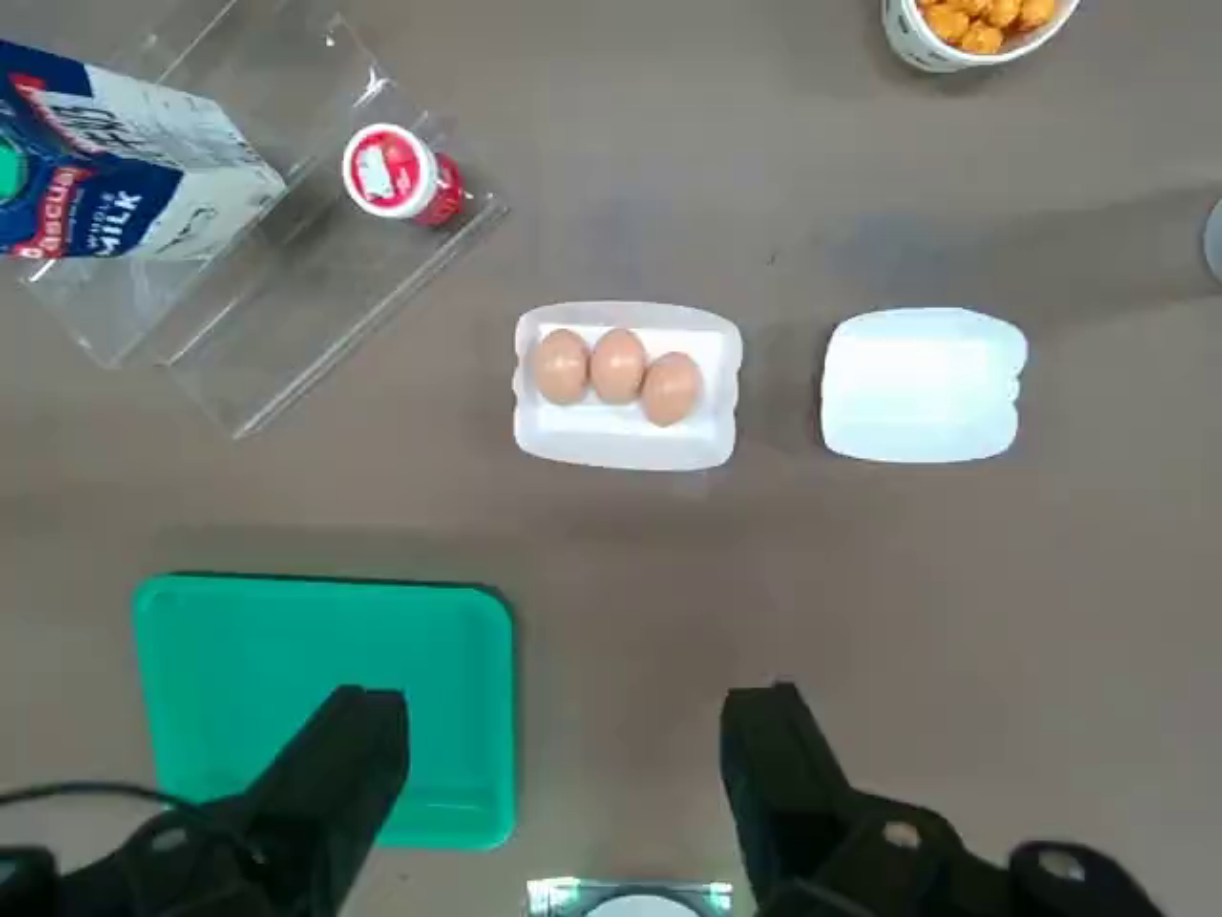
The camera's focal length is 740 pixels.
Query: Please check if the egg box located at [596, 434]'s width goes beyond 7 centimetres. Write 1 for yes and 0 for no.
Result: 1
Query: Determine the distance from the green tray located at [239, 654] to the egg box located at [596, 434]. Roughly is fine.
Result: 39 centimetres
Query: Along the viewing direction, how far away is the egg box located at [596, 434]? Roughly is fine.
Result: 59 centimetres
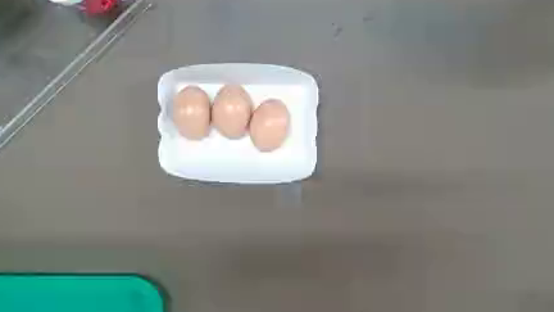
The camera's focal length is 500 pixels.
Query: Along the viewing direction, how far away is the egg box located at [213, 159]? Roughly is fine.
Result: 55 centimetres
